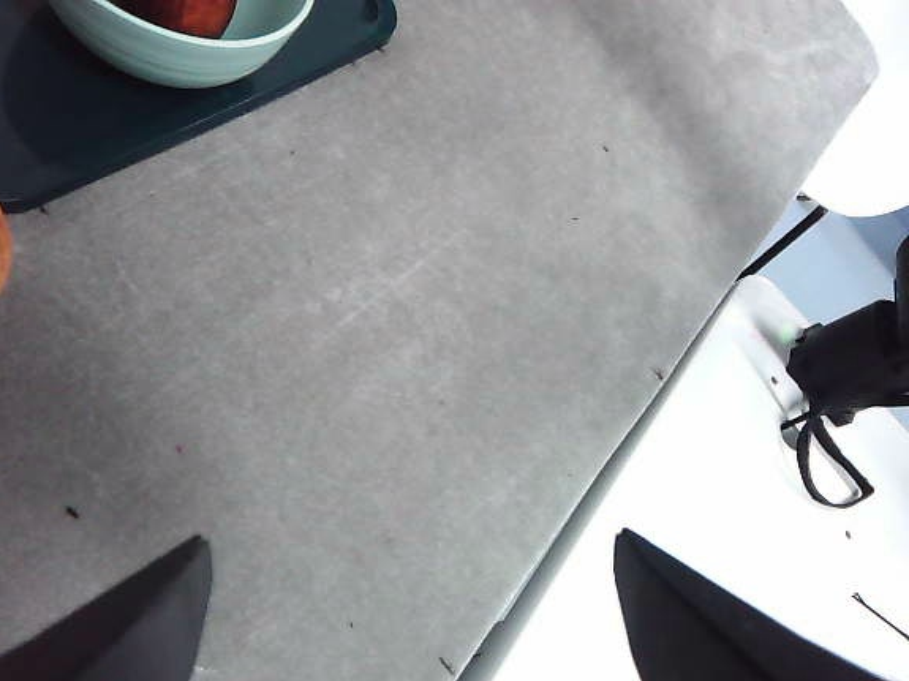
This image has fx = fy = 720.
(1) Tell me the sideways distance I'd have to cover to line up with the bowl at (152,48). Tell me briefly.
Solution: For the bowl at (152,48): 10.7 cm left.
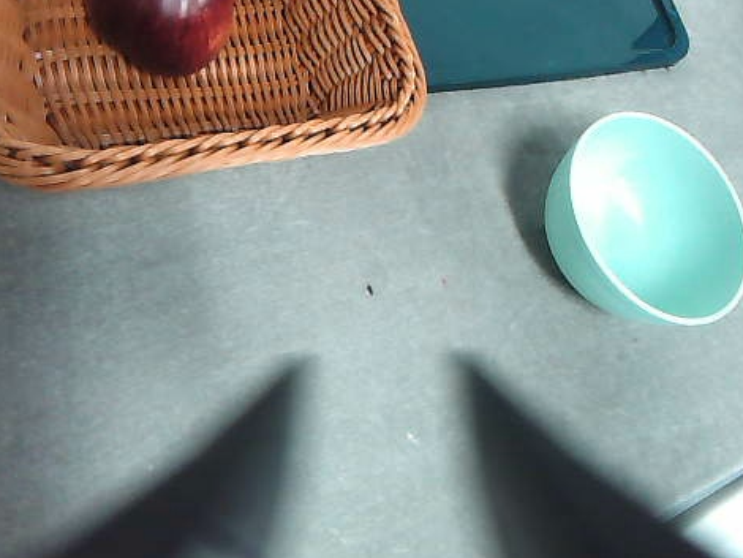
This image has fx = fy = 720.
(2) Tell me the sideways distance I'd have to cover to line up with the wicker basket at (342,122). Tell me briefly.
Solution: For the wicker basket: 1.9 cm left.
